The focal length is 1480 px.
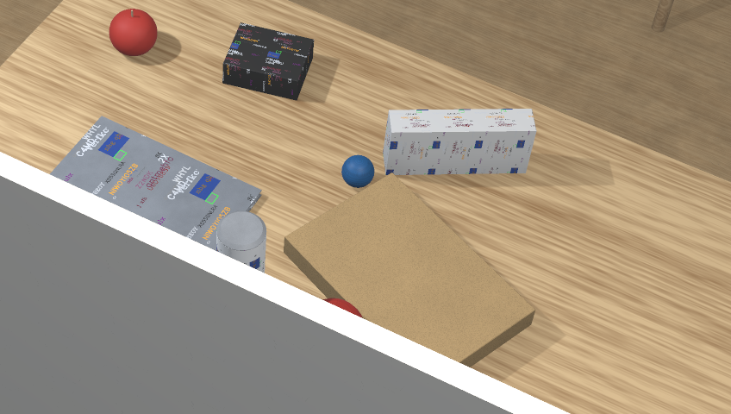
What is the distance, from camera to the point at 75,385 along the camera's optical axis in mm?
1354

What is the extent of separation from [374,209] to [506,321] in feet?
0.691

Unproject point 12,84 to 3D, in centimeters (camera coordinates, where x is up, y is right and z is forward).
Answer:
(15.4, -44.3, 185.2)

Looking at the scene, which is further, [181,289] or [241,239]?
[241,239]

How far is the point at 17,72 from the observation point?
1.866 meters

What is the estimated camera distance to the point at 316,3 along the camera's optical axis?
312.0 cm

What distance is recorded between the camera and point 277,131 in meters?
1.838

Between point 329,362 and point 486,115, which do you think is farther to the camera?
point 486,115

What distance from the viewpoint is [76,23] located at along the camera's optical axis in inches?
75.86

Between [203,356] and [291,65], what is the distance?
723 mm

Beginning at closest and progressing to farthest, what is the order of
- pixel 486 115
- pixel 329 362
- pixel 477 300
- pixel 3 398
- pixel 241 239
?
pixel 329 362 → pixel 3 398 → pixel 241 239 → pixel 477 300 → pixel 486 115

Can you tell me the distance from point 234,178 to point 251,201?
1.60 inches

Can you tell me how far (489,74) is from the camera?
303.1 centimetres

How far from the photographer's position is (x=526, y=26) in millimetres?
3129

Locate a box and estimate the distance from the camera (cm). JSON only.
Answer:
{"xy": [459, 141], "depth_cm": 176.9}

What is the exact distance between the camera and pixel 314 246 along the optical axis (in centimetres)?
169.2

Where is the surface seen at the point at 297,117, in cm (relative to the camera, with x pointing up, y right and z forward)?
(11.2, -8.5, 185.5)

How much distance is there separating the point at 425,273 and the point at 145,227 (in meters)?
0.601
